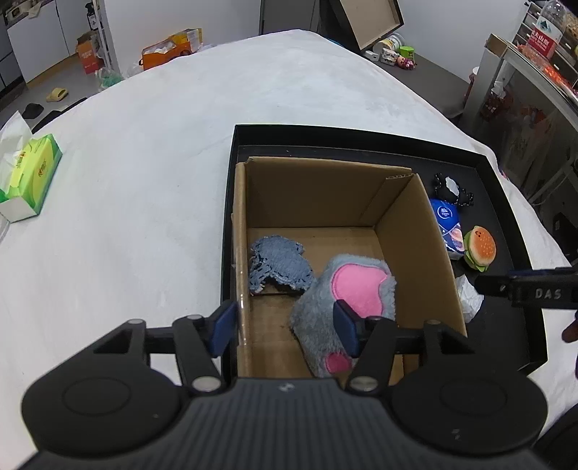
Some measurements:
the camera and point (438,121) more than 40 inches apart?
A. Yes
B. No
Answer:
B. No
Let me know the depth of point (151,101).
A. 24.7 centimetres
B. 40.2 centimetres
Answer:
B. 40.2 centimetres
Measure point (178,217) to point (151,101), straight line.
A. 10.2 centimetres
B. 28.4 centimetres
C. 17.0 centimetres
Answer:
B. 28.4 centimetres
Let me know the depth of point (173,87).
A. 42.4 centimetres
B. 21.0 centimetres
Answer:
A. 42.4 centimetres
